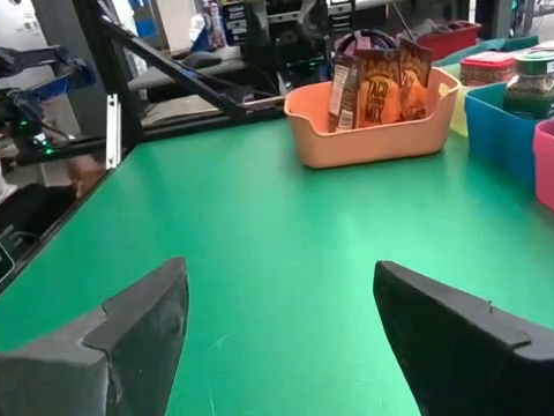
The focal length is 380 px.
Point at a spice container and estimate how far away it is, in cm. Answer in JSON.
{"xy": [487, 67], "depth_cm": 49.2}
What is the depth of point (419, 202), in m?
0.369
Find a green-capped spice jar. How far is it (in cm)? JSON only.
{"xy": [538, 91], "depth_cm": 36.4}
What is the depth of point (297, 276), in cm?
31.9
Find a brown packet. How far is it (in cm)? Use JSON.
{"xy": [379, 93], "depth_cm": 47.8}
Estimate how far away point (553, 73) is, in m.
0.360
